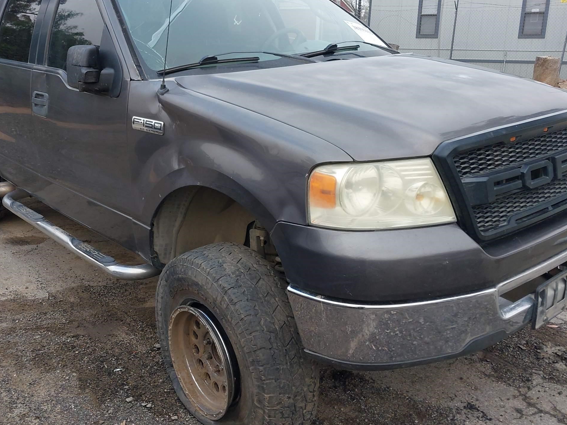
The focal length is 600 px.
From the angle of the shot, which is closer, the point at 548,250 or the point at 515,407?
the point at 548,250

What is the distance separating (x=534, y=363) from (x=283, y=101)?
6.31ft

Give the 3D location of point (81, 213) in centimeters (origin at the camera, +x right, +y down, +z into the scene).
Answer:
(-117, 1, 345)

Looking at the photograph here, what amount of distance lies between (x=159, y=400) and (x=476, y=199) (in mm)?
1713

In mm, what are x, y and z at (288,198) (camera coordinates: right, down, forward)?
(16, -48, 2081)

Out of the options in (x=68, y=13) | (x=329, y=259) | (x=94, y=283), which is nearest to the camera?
(x=329, y=259)

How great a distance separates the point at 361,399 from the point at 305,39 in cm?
195

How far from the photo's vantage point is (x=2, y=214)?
17.1ft

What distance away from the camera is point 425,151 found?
2.02 metres

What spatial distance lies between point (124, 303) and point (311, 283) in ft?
7.02

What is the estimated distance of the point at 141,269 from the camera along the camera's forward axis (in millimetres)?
3014

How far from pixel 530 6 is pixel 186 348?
20625 mm

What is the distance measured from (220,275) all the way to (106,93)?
3.96 feet

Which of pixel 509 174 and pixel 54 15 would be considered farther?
pixel 54 15

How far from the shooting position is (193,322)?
104 inches

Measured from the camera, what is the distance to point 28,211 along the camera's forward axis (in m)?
4.13

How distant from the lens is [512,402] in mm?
2855

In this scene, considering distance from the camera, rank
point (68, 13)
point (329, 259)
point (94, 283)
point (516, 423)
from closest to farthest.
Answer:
point (329, 259)
point (516, 423)
point (68, 13)
point (94, 283)

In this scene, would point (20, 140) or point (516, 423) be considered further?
point (20, 140)

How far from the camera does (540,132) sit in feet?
7.58

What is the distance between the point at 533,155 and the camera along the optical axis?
2.31 m

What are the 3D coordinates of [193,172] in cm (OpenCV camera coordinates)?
(-37, -17, 246)

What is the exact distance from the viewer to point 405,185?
2.03m
